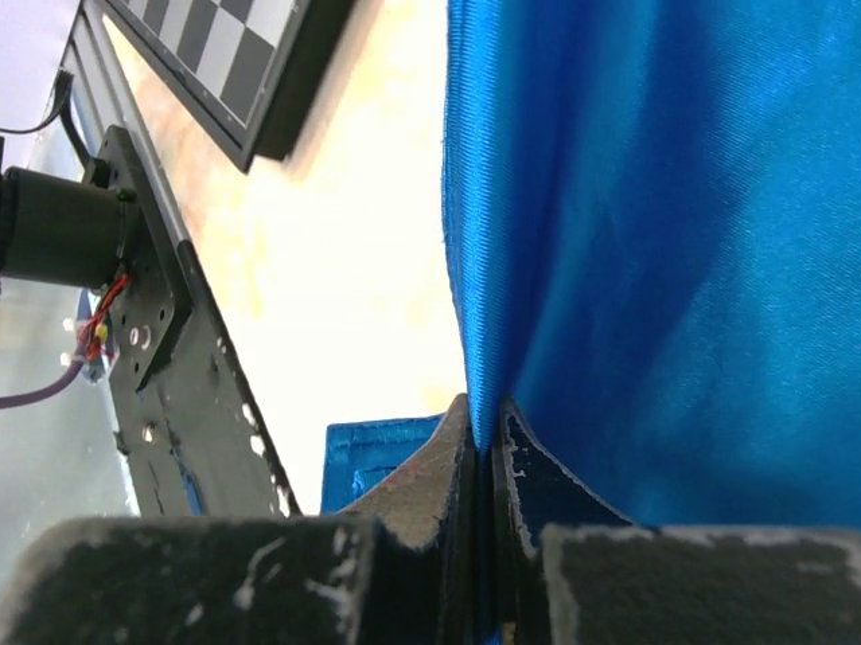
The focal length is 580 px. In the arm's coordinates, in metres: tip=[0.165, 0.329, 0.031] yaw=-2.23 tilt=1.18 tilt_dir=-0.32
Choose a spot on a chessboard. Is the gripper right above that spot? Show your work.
Chessboard: at (240, 53)
Where the gripper would land: (530, 409)
Offset right in the picture ≈ -0.141 m
Offset up in the picture ≈ 0.161 m
Picture right, in the arm's axes = (cos(yaw), sin(yaw)) = (cos(-2.23), sin(-2.23)) = (-0.612, -0.790)
Picture up, in the arm's axes = (-sin(yaw), cos(yaw)) = (0.790, -0.612)
Move = offset right × picture right + offset up × picture up = -0.141 × (-0.612, -0.790) + 0.161 × (0.790, -0.612) = (0.213, 0.013) m
Target = tip + move = (0.165, 0.329) + (0.213, 0.013) = (0.378, 0.342) m
Distance to move = √(0.213² + 0.013²) = 0.213 m
Lined up (within 0.02 m)? 0.213 ≥ 0.02, so no
